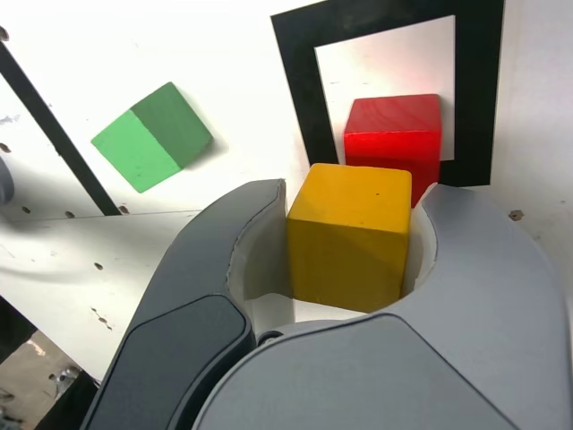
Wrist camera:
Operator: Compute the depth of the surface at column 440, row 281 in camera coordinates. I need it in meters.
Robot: 0.068 m
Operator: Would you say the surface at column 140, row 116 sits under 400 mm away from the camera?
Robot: yes
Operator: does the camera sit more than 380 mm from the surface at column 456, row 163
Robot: no
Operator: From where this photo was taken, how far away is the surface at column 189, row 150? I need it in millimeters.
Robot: 196 mm
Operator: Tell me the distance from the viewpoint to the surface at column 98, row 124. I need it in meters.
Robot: 0.235 m
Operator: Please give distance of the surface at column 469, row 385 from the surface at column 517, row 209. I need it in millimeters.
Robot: 178 mm
